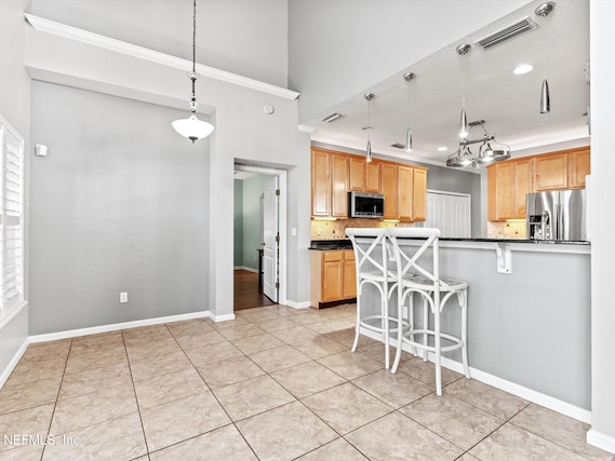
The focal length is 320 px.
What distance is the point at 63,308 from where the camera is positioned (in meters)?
3.42

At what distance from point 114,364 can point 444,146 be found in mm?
5920

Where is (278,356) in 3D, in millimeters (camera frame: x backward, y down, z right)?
(-2964, 1167, -270)

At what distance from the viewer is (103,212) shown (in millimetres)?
3625

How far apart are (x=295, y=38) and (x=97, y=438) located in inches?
203

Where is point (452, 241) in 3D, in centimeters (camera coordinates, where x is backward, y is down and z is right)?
(-268, 9, 121)

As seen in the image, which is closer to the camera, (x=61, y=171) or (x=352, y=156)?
(x=61, y=171)

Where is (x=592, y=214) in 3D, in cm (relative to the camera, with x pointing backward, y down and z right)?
(-176, -9, 155)

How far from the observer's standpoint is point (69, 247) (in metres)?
3.45

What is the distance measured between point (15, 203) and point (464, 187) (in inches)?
308

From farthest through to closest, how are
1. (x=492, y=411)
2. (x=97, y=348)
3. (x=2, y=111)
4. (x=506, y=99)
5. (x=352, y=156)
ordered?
(x=352, y=156) > (x=506, y=99) > (x=97, y=348) > (x=2, y=111) > (x=492, y=411)

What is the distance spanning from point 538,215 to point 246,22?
5.34 meters

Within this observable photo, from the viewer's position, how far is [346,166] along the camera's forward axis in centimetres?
559

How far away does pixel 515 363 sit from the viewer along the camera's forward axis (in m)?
2.29

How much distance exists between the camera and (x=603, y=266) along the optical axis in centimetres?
171

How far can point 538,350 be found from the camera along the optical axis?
2168 millimetres

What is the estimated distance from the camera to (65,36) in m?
3.23

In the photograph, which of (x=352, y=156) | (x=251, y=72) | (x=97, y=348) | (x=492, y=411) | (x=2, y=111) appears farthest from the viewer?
(x=352, y=156)

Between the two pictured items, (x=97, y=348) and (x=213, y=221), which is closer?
(x=97, y=348)

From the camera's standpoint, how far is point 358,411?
2.06m

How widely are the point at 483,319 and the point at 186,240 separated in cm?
343

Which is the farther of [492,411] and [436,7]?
[436,7]

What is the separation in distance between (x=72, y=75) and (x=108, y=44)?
0.51 meters
